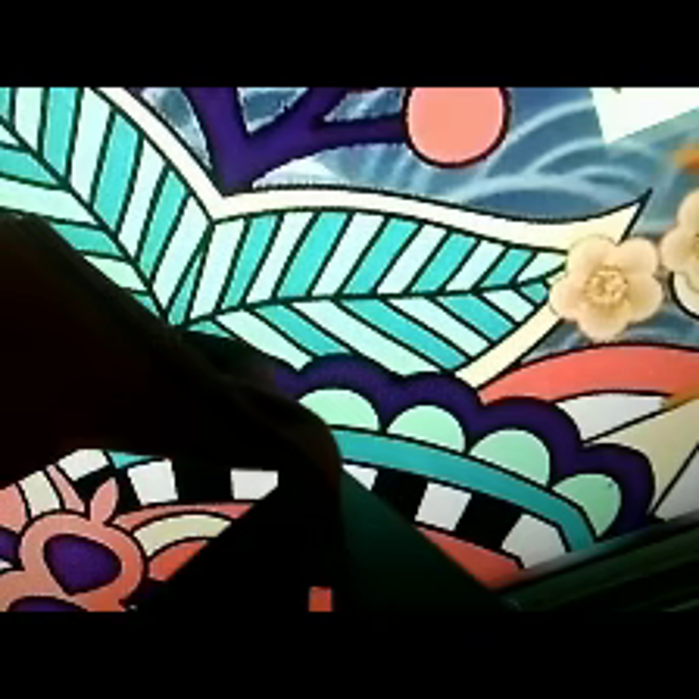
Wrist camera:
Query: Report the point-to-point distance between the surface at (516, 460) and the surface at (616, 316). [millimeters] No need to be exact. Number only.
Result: 57
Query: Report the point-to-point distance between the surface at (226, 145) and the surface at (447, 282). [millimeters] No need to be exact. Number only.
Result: 79
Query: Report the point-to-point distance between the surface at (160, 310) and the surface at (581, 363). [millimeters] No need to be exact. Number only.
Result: 137
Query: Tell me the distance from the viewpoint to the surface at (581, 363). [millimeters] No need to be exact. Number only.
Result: 234
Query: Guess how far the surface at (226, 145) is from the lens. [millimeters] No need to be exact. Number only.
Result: 209
